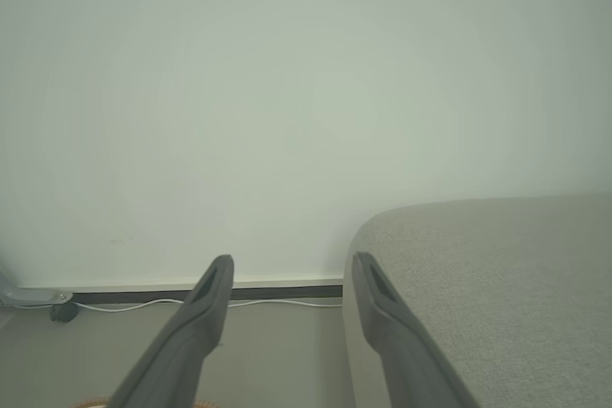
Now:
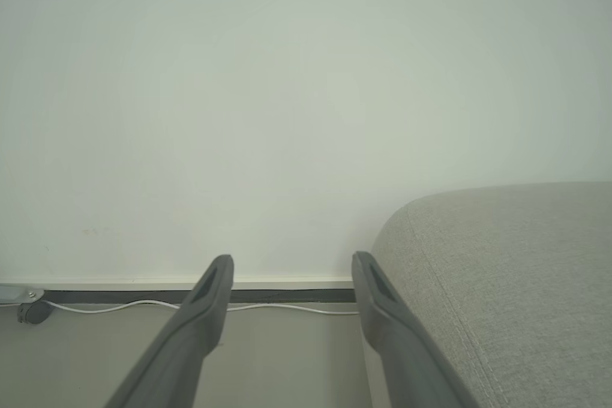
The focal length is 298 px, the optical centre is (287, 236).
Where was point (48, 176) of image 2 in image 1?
[84, 196]
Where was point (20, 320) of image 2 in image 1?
[52, 319]
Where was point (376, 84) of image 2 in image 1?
[348, 124]
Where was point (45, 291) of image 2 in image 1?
[73, 293]
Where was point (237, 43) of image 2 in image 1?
[241, 95]
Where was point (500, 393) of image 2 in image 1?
hidden
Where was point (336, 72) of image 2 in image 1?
[317, 116]
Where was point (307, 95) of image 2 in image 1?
[295, 133]
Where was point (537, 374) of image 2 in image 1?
[428, 320]
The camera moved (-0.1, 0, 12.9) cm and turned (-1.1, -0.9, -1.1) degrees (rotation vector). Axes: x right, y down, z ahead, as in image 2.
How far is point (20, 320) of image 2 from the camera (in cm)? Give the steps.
In image 1: (52, 319)
Lens distortion: too large to triangulate
Estimated depth ≈ 68.0 cm
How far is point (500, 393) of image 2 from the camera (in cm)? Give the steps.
In image 1: hidden, so can't triangulate
Estimated depth ≈ 17.4 cm
